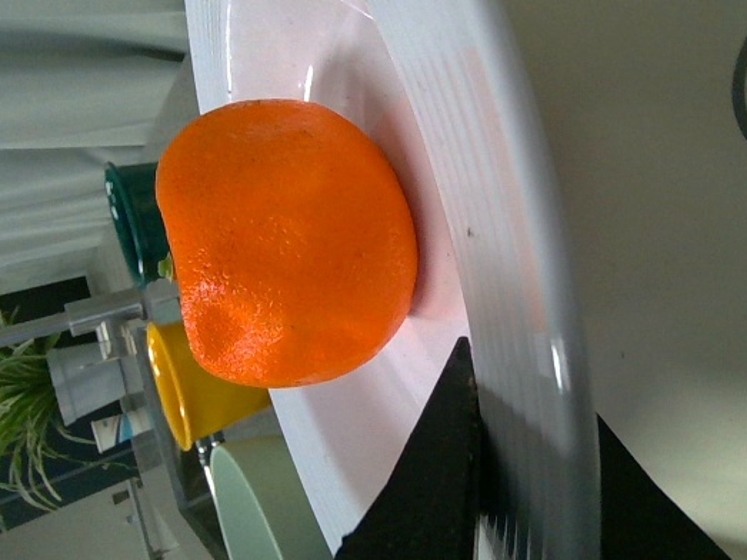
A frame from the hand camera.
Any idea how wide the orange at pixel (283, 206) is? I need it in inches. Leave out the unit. 2
